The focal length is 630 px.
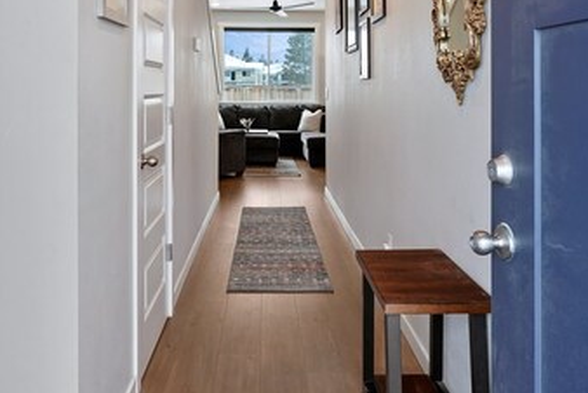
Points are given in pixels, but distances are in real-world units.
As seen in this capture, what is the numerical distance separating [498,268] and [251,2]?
10148 millimetres

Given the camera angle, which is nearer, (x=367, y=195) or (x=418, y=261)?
(x=418, y=261)

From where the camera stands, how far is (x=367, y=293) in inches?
90.8

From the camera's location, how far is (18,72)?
1531mm

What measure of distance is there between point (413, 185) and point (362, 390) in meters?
0.92

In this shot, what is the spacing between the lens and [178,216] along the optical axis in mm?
3481

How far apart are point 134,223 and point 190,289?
1.46 m

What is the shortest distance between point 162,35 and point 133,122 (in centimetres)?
83

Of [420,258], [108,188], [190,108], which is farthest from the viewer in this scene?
[190,108]

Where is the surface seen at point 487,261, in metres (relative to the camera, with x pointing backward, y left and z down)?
(-1.90, -0.57, 0.19)

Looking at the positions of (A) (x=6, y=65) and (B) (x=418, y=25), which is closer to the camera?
(A) (x=6, y=65)

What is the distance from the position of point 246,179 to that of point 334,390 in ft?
20.3

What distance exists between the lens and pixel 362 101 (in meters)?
4.32

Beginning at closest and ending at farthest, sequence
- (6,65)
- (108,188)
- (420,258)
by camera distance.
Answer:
(6,65), (108,188), (420,258)

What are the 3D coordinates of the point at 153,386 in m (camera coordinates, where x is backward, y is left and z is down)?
(-2.46, 0.55, 0.74)

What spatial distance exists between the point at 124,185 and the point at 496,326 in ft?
4.72

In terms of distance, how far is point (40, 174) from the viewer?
1559 mm

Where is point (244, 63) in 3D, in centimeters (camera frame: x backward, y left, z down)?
(-1167, 95, -253)

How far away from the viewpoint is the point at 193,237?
14.3 ft

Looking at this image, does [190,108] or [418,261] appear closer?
[418,261]

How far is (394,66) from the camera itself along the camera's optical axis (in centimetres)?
321

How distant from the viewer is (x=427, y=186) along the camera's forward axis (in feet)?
8.48

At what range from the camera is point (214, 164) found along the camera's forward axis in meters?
6.05
